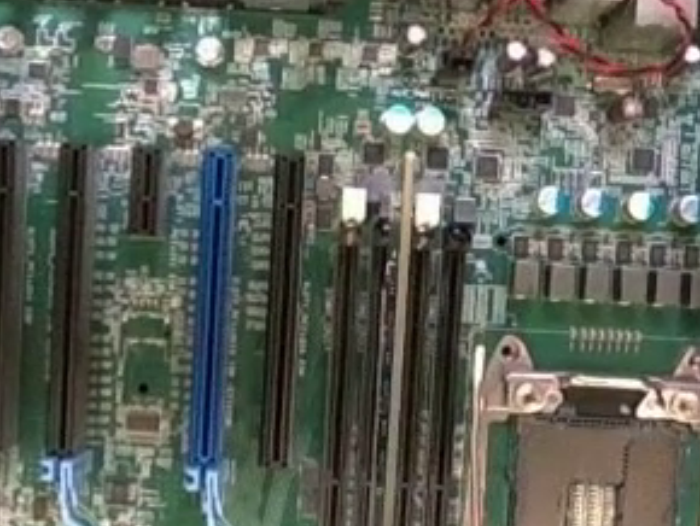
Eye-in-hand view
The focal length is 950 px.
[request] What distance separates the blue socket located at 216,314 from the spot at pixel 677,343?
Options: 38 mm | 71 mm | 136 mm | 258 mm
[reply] 136 mm
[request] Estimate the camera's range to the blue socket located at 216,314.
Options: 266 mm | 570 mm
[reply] 266 mm
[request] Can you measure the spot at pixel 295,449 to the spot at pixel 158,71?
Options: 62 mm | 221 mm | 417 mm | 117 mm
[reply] 117 mm
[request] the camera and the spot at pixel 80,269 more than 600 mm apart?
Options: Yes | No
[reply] No
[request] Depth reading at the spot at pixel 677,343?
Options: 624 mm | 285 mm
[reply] 285 mm
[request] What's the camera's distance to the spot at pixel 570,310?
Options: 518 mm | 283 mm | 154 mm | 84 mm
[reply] 283 mm
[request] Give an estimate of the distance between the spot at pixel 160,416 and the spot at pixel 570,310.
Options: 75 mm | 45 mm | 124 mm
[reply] 124 mm
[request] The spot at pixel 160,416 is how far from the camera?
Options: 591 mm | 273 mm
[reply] 273 mm
